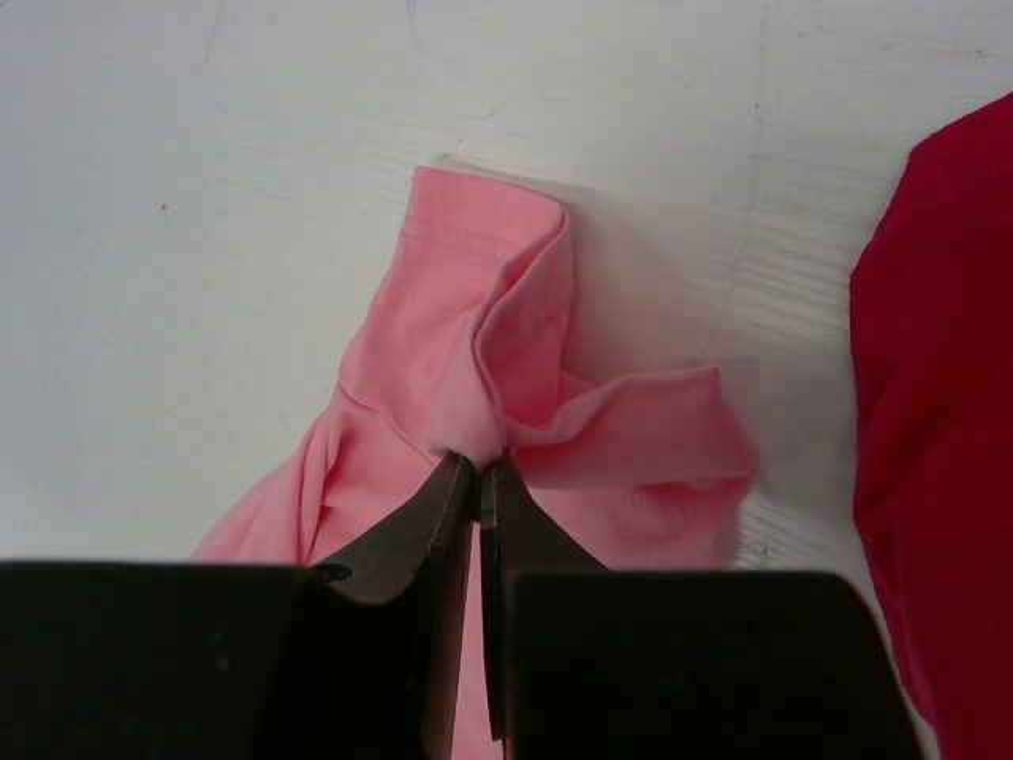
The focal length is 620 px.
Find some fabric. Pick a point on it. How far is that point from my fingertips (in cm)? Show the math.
Where the fingertips would meet: pixel (480, 458), depth ≈ 14.9 cm
Fabric: pixel (934, 276), depth ≈ 13.4 cm
Ahead = object depth - fingertip depth = 13.4 - 14.9 = -1.5 cm
Right of the fingertips ≈ 10.0 cm
Down from the fingertips ≈ -4.1 cm
Total distance = √(ahead² + right² + down²) = √((-1.5)² + 10.0² + (-4.1)²) = 10.9 cm
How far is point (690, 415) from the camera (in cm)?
17.1
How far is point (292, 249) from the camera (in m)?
0.260
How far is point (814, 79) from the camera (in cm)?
15.2
